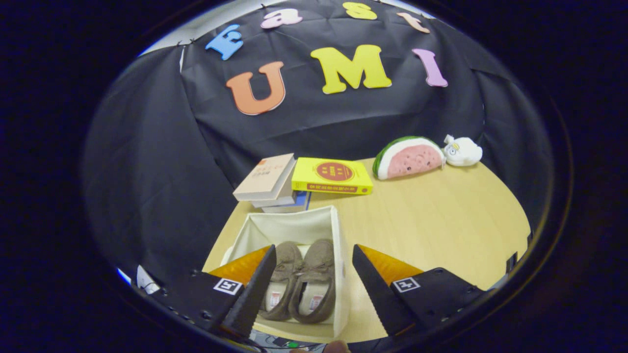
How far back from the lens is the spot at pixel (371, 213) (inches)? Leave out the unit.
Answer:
16.9
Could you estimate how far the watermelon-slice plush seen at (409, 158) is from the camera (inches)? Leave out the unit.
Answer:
19.1
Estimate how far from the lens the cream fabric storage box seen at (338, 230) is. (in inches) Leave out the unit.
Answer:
9.2
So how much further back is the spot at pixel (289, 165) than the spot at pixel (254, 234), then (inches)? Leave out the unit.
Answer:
11.5
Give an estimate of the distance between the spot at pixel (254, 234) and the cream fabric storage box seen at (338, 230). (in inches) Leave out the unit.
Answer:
7.7
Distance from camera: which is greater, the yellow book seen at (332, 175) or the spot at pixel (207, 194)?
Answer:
spot at pixel (207, 194)
